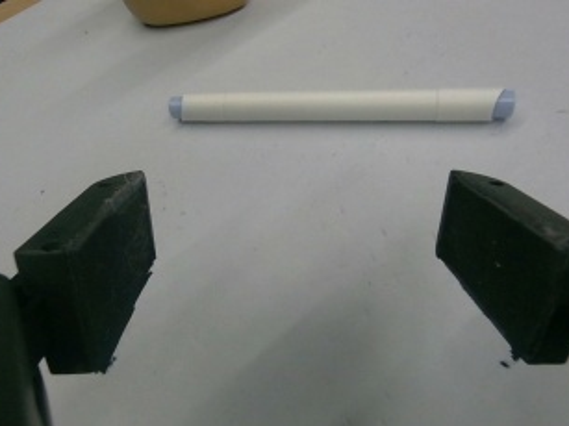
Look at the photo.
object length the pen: 0.15m
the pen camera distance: 0.16m
